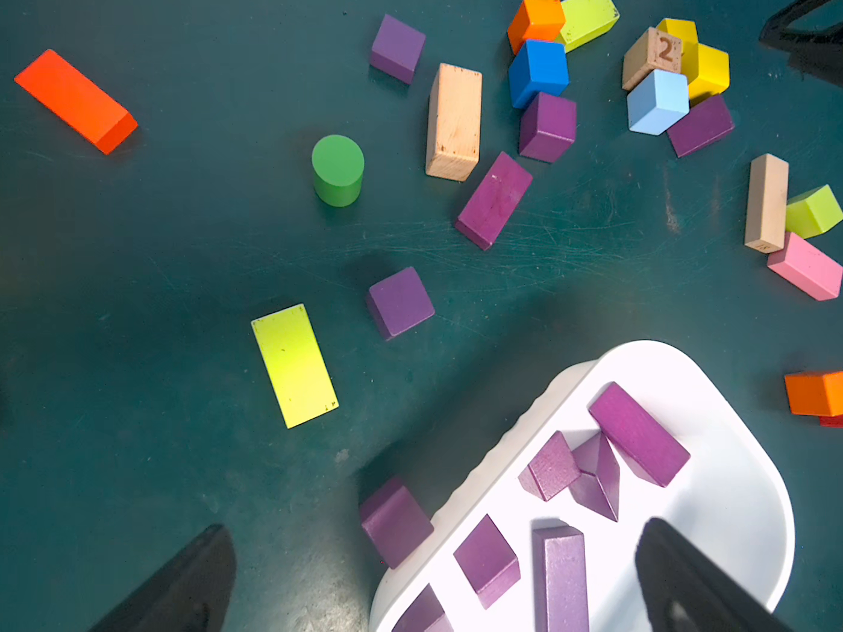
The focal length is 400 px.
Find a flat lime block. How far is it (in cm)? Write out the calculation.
Position in the image: (294, 366)
Edge pixels: (269, 375), (321, 356)
Size in pixels = sqrt((321 - 269)^2 + (375 - 356)^2) = 55 px
Physical size ≈ 2.9 cm
Depth = focal length * physical size / size in pixels = 400 * 2.9 / 55 = 21.1 cm
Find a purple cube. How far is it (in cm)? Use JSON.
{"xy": [395, 519], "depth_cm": 21.5}
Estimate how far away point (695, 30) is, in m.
0.333
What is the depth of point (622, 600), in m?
0.269
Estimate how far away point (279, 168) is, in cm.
25.2
